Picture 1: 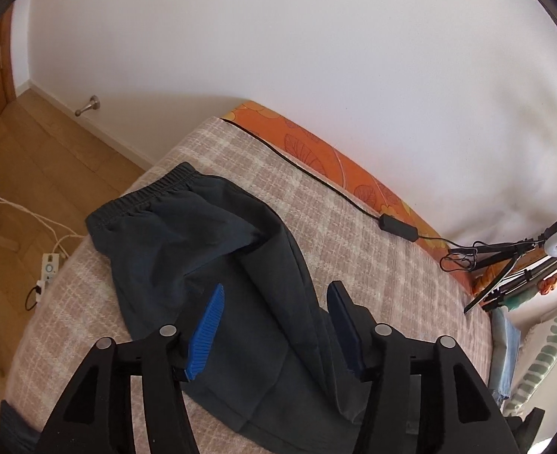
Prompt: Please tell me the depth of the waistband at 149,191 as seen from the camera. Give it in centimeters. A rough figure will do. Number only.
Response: 16

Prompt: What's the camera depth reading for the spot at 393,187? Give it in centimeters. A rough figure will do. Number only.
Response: 36

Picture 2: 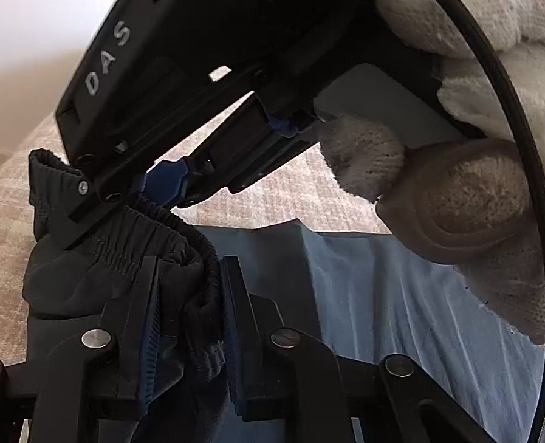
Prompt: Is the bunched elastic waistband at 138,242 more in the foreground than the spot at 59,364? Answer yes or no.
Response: No.

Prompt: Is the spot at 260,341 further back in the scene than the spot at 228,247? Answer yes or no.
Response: No.

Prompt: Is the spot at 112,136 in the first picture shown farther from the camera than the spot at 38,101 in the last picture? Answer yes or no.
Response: No.

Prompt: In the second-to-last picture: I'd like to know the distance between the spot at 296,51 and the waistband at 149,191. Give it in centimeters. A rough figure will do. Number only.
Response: 27

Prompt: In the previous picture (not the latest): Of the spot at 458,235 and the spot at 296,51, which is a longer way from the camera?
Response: spot at 458,235

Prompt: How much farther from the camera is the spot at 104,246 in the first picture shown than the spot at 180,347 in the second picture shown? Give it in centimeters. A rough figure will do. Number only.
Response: 2

